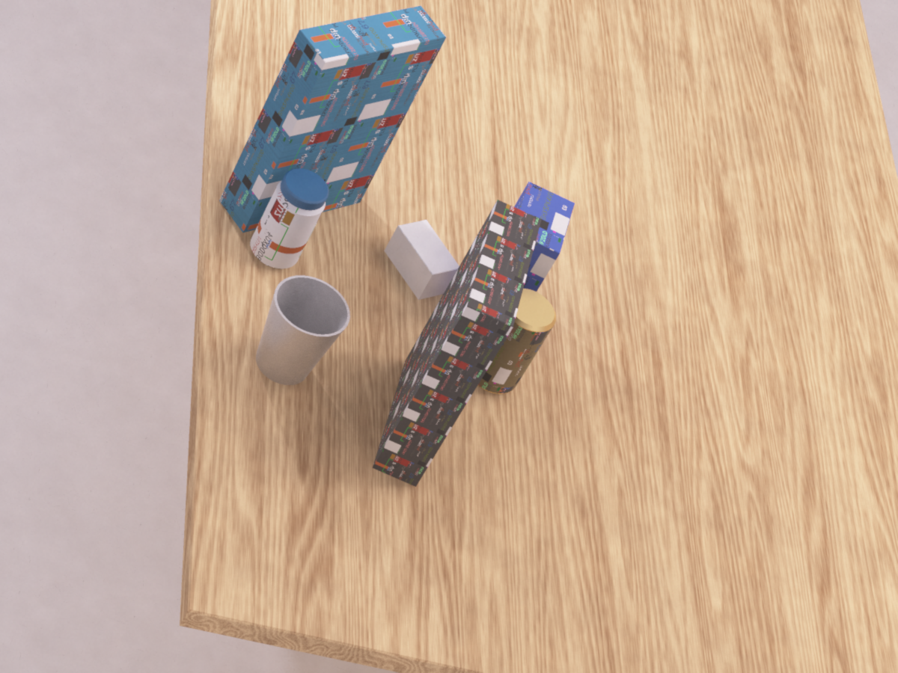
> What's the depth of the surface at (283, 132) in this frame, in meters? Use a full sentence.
The camera is separated from the surface at (283, 132) by 3.01 metres.
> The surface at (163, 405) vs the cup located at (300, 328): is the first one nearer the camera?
Nope
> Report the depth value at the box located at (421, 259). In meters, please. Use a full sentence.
The photo places the box located at (421, 259) at a depth of 3.13 metres.
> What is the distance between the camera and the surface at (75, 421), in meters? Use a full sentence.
In camera coordinates, the surface at (75, 421) has a depth of 3.75 metres.
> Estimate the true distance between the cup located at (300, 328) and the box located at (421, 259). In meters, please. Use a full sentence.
The box located at (421, 259) lies at a distance from the cup located at (300, 328) of about 0.28 metres.
